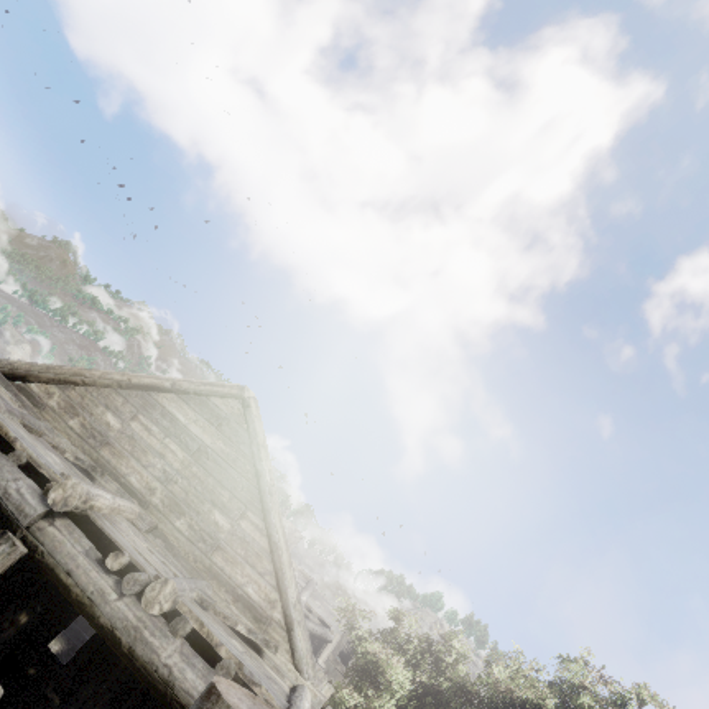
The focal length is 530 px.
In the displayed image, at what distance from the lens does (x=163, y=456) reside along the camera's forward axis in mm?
10489

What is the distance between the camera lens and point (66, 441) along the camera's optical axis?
1009 cm

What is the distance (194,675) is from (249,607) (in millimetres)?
2617

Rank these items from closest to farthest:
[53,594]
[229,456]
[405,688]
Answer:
[53,594]
[229,456]
[405,688]

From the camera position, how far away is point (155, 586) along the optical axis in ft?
23.6

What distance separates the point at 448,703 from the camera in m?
18.7

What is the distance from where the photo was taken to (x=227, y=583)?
948 centimetres

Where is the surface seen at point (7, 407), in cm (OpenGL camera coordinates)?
(-552, -81, -869)

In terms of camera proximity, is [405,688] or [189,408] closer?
[189,408]

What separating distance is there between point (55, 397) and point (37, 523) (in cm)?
424

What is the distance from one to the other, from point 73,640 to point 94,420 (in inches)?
570

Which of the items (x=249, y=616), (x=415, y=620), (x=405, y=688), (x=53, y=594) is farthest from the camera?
(x=415, y=620)

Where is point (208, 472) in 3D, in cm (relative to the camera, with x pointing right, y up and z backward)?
(-278, -223, -1042)

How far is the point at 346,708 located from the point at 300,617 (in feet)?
38.2

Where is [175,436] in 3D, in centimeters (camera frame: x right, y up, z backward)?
(-353, -159, -1072)

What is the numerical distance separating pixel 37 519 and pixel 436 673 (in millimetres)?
17205

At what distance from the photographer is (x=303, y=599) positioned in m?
27.0

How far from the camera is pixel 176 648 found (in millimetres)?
6873

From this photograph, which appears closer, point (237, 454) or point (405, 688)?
point (237, 454)

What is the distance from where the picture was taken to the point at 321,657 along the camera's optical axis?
26967 millimetres

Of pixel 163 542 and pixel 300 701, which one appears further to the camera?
pixel 163 542

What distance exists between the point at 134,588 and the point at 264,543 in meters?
3.09

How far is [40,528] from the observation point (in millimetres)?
7248
